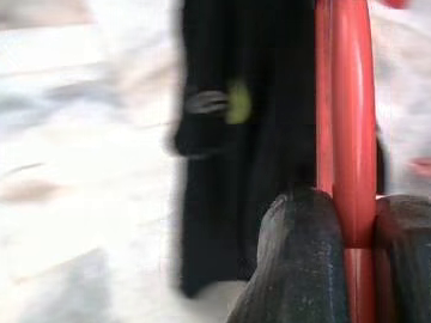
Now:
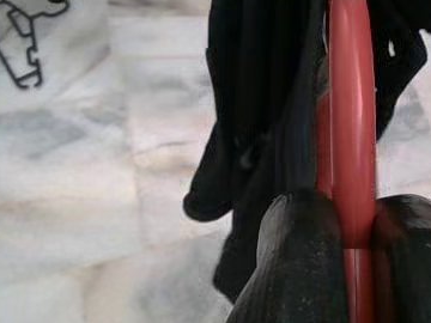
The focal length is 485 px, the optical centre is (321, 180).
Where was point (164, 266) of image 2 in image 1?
[41, 296]
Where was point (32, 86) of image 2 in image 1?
out of view
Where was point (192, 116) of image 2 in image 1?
[46, 134]
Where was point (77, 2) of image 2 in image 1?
out of view
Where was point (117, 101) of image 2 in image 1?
out of view
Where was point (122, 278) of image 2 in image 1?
out of view
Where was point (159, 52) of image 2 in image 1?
out of view
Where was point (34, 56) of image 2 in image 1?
out of view
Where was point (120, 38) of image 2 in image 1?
out of view
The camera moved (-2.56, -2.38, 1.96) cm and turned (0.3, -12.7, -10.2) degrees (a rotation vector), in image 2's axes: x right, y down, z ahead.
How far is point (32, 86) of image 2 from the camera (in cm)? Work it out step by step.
Match in image 1: out of view, so can't triangulate
Depth: about 97.6 cm
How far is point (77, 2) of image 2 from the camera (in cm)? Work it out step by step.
Match in image 1: out of view, so can't triangulate
Depth: about 108.3 cm
